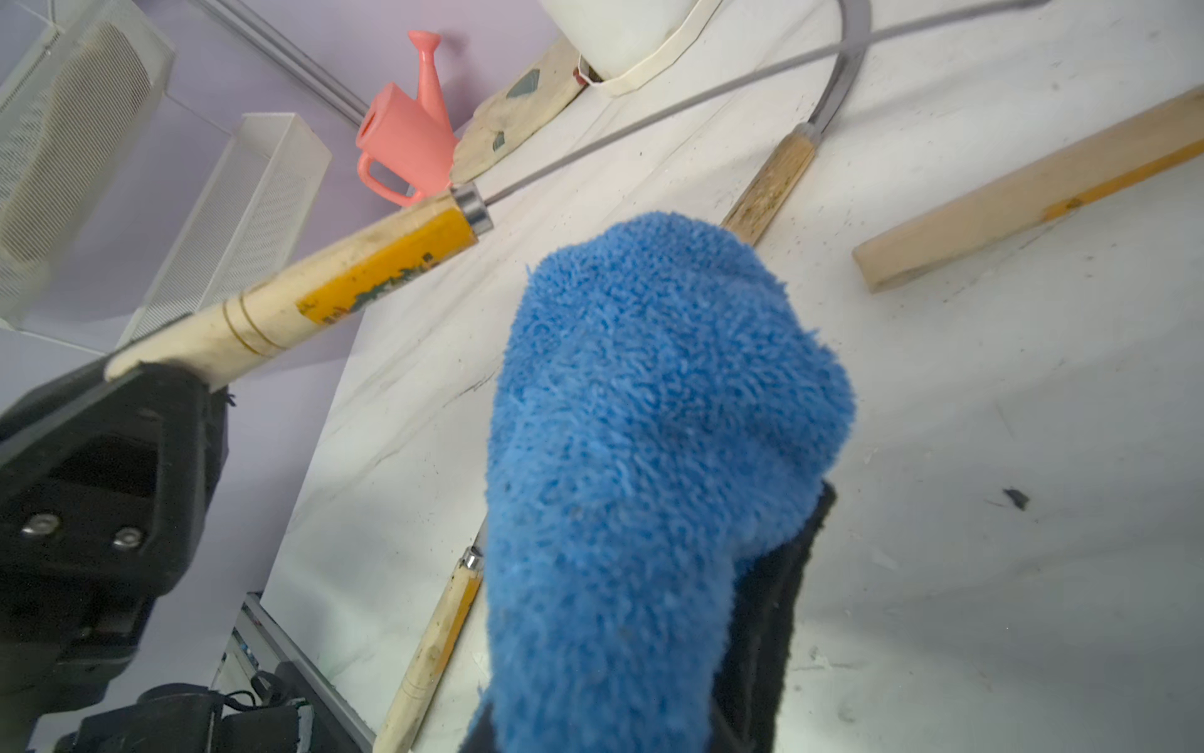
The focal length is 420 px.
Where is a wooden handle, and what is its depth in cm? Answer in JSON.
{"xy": [909, 246], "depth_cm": 18.4}
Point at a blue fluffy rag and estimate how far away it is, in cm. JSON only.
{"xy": [675, 403], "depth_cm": 5.9}
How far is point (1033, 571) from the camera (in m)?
0.145
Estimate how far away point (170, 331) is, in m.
0.139
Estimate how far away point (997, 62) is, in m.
0.207
